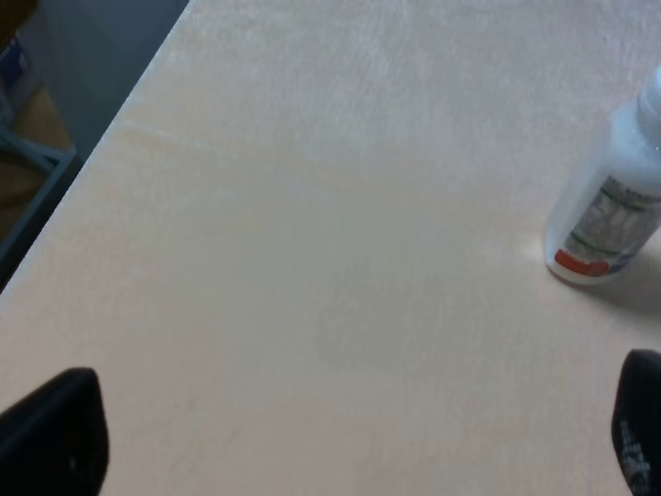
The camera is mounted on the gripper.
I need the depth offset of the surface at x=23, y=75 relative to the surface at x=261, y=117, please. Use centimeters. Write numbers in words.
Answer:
Eighty-seven centimetres.
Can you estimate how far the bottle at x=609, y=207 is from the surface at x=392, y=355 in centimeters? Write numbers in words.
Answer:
Fifteen centimetres.
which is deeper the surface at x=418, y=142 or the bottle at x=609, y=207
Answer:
The surface at x=418, y=142.
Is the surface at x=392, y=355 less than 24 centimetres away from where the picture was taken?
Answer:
No.
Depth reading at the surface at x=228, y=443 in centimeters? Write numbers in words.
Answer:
Thirty-five centimetres.
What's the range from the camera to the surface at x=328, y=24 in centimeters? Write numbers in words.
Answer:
Fifty-nine centimetres.
